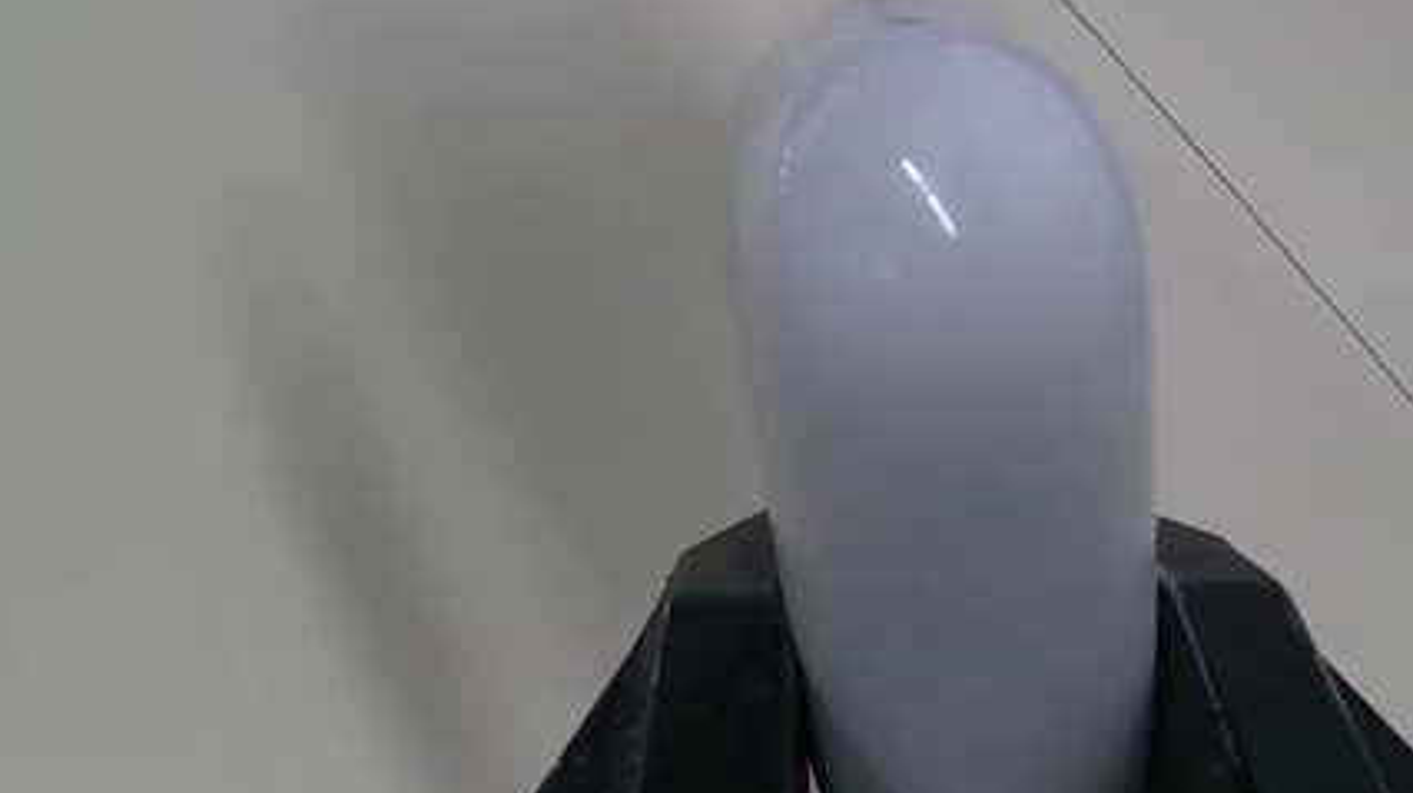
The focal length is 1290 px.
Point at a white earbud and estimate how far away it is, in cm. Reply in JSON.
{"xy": [940, 247], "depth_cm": 6.4}
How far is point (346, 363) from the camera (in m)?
0.196
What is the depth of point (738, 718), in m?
0.066
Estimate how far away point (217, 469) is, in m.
0.182
